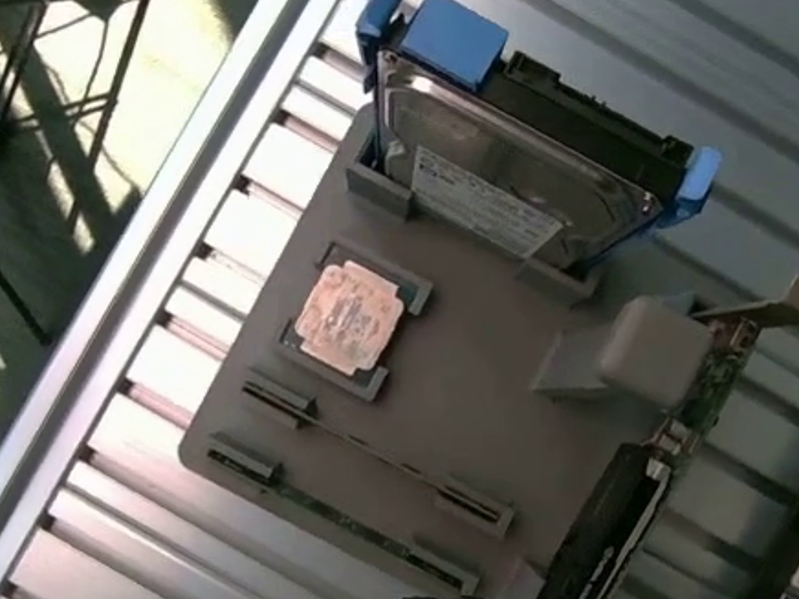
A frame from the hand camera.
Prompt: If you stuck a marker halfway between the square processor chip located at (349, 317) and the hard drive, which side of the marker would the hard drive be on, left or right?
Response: right

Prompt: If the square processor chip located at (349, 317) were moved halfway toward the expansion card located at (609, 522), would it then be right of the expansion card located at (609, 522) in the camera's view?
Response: no

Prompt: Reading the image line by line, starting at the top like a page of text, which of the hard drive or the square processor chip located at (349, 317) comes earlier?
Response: the hard drive

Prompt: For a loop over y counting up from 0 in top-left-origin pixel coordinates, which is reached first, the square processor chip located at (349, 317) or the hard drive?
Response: the hard drive

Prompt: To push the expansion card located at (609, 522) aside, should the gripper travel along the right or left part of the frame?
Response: right

